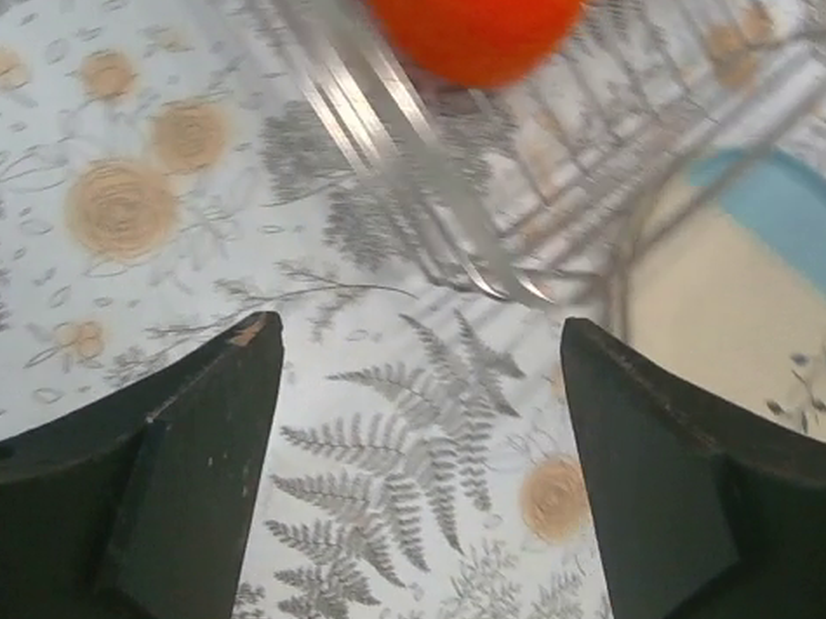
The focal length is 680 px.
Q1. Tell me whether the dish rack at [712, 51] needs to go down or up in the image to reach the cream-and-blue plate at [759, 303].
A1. down

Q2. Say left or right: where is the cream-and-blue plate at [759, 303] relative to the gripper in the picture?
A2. right

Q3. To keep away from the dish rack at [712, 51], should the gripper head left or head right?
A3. left

